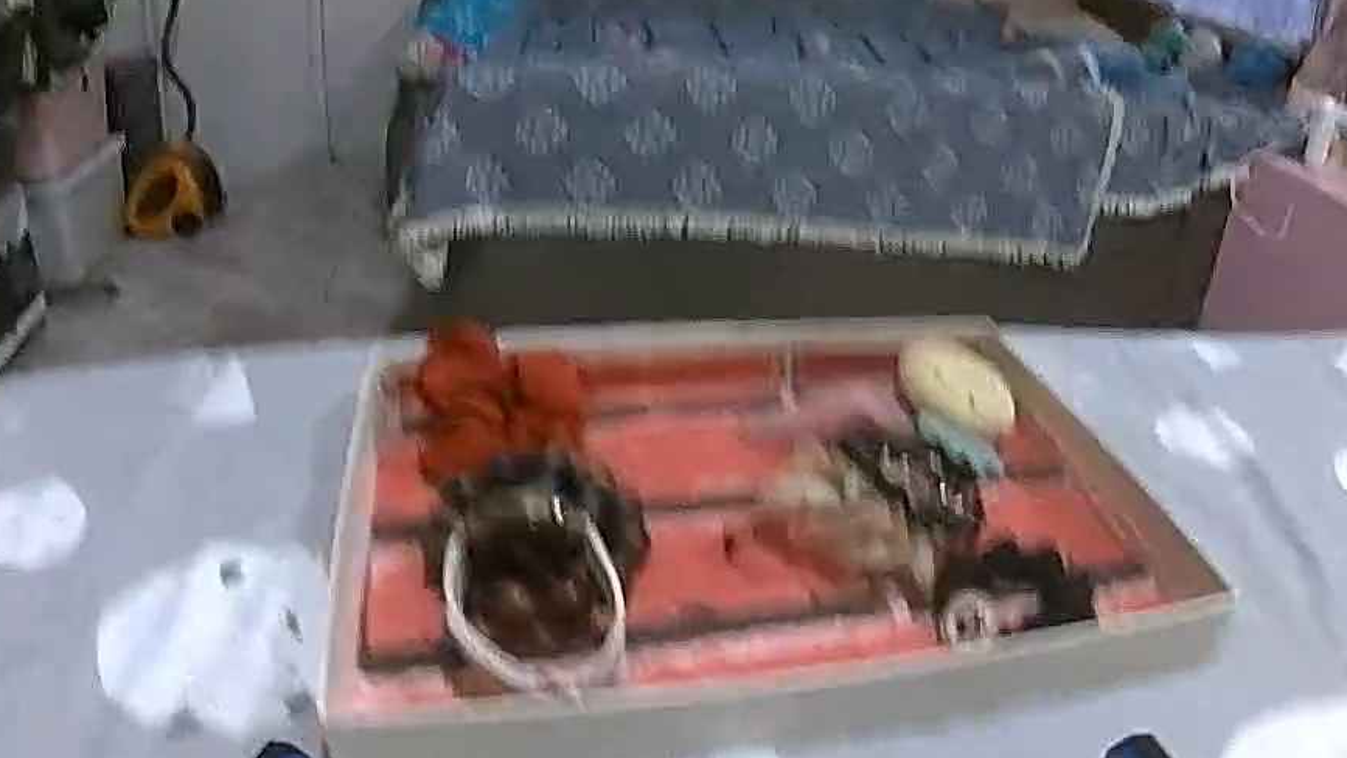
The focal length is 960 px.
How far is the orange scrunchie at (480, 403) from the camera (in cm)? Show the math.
Real size ≈ 7.7 cm
Edge pixels: (422, 412), (578, 371)
Apparent size = √((578 - 422)² + (412 - 371)²) = 161 px
Depth = focal length · real size / apparent size = 960 · 7.7 / 161 = 45.9 cm
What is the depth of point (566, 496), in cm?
37.3
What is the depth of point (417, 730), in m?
0.273
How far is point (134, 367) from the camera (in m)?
0.494
